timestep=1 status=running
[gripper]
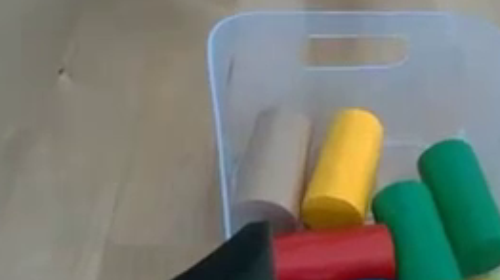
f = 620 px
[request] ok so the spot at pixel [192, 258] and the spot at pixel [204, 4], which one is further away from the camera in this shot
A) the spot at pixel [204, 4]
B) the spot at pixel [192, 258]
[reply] A)
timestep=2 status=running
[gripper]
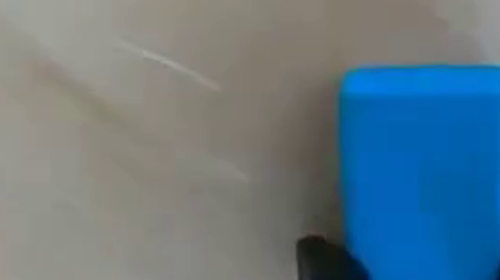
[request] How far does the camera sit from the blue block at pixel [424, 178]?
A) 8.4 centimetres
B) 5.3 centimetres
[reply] A)
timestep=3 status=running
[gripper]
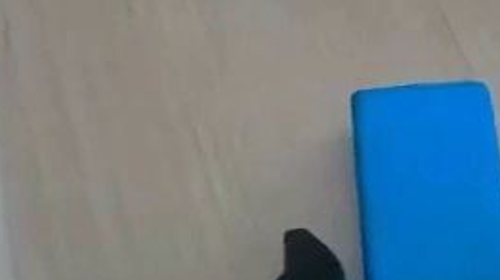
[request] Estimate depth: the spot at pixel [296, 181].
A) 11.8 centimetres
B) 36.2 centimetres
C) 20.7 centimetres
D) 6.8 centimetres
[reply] A)
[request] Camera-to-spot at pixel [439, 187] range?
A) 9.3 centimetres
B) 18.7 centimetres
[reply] A)
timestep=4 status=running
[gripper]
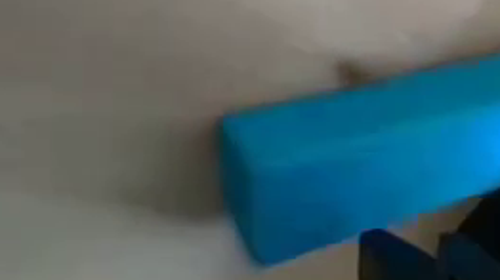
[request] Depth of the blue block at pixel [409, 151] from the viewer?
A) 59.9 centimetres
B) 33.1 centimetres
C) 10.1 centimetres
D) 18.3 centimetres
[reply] C)
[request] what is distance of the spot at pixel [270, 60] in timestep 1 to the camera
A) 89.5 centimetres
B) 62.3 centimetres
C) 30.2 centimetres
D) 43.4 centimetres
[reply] C)
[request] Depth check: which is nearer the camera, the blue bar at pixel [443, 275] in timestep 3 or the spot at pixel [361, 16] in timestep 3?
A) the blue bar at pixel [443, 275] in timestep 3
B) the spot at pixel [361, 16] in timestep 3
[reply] A)
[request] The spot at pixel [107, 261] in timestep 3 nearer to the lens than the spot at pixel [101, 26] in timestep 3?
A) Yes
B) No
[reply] A)
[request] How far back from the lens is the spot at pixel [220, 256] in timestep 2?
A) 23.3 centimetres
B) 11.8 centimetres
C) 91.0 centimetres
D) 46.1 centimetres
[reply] B)
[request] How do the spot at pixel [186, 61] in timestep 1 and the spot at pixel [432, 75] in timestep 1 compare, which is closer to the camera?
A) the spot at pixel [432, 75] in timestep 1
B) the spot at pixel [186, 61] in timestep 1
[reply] A)
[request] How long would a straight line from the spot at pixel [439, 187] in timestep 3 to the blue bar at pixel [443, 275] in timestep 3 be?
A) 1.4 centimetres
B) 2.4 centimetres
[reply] A)
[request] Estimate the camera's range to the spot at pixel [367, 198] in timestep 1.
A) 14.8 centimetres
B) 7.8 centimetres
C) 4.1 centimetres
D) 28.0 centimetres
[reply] D)
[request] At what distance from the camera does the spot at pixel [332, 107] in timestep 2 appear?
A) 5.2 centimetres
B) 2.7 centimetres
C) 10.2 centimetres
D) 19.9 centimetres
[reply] C)
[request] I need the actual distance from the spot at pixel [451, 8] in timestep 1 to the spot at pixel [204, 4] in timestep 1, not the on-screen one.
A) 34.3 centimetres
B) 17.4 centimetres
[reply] B)
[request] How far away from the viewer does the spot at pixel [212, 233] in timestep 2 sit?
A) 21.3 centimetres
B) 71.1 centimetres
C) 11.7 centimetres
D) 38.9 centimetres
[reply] C)
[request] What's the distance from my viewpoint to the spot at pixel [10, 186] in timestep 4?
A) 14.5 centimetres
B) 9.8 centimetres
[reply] B)
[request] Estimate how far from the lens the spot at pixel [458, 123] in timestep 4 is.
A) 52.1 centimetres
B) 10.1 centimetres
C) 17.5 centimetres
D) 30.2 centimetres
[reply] B)
